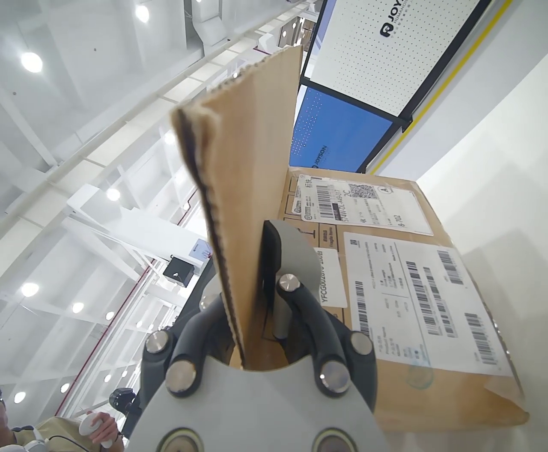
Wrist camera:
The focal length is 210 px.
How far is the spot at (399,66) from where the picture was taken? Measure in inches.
Maybe 63.2 in.
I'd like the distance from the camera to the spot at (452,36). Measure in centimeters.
The depth is 131.3 cm.
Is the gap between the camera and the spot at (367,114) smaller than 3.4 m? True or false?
True
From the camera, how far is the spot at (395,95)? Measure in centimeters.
That's 179.0 cm.
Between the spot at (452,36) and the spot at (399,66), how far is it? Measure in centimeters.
Around 39.2 cm.
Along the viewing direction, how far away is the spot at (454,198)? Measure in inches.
It's about 11.6 in away.
